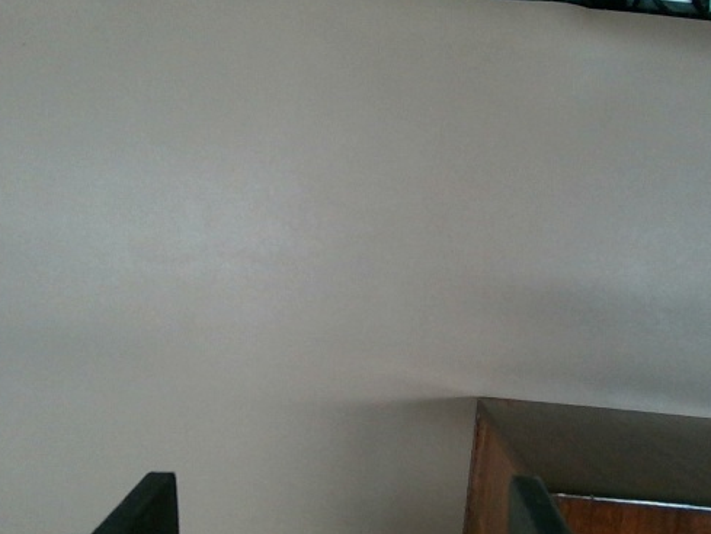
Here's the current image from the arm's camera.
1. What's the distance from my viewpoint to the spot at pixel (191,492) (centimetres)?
I'd estimate 51.2 cm.
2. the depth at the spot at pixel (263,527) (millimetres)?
508 mm.
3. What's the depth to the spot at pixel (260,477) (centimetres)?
About 50.8 cm from the camera.
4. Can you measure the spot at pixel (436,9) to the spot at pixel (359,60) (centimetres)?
That's roughly 8.1 cm.
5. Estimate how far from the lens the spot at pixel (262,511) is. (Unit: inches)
Its depth is about 20.0 in.
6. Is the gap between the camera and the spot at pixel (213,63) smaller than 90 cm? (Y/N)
Y.
